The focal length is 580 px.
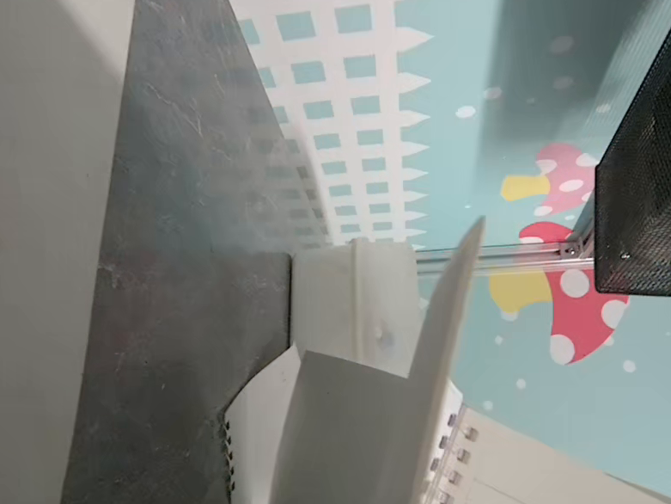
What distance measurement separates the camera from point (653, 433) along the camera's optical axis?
85.5cm

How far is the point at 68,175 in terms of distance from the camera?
8.42 inches

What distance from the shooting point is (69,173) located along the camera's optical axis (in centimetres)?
21.4

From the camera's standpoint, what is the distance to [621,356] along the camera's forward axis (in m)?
0.900

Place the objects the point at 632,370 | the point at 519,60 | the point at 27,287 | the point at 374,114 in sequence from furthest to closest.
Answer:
the point at 632,370, the point at 374,114, the point at 519,60, the point at 27,287

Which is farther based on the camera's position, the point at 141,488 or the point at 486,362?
the point at 486,362

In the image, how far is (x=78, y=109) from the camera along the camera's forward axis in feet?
0.733

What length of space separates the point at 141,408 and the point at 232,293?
148mm

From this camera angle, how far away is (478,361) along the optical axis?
930 millimetres

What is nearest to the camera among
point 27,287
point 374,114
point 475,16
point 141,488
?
point 27,287

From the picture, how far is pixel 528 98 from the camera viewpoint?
608 millimetres

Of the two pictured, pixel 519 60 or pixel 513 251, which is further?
pixel 513 251

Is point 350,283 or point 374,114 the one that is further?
point 374,114

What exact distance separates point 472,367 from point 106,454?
778 mm

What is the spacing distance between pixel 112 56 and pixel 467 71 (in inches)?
15.66

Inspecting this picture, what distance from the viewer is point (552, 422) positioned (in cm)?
88.2

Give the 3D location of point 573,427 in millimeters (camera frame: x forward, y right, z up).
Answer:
(874, 373, -258)

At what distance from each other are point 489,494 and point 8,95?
213 mm

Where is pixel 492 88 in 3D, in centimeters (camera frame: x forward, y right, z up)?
(59.6, 16.3, 15.6)

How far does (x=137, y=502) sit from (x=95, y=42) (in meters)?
0.179

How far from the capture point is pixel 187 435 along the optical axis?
306 mm

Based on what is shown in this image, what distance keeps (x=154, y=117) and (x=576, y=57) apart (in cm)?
43.0

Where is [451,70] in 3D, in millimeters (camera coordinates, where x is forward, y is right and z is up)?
(569, 115, 164)
